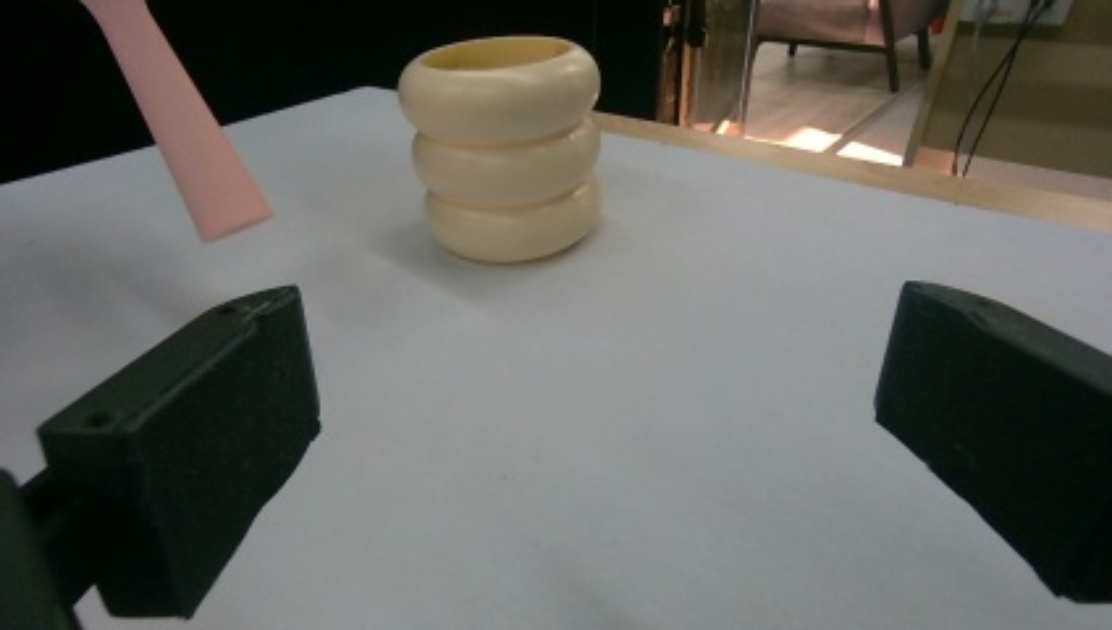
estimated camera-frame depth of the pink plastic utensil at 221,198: 218 millimeters.
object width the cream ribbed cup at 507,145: 96 millimeters.
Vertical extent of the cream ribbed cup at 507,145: 98 millimeters.
